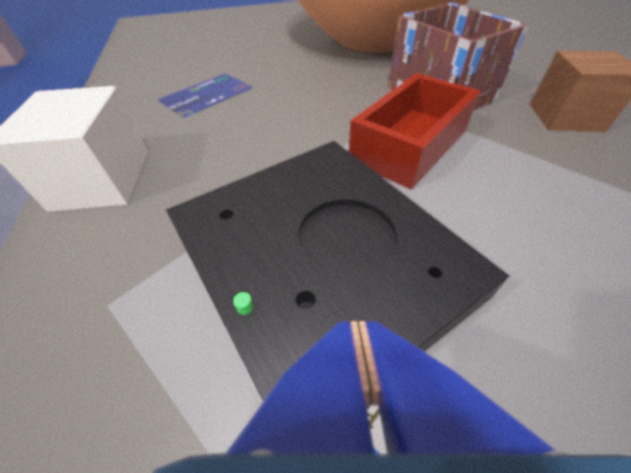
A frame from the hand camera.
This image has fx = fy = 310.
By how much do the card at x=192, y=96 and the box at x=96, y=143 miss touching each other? ~5.9 cm
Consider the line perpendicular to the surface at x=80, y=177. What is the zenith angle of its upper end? ~90 deg
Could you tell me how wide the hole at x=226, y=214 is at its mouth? ~0.8 cm
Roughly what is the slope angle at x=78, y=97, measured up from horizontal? ~0 deg
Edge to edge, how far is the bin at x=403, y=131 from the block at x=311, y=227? ~1.2 cm
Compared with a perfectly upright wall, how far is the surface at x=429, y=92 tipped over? ~0 deg
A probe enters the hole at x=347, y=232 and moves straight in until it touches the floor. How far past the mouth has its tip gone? ~0.5 cm
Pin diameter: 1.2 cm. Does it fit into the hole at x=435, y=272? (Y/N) N
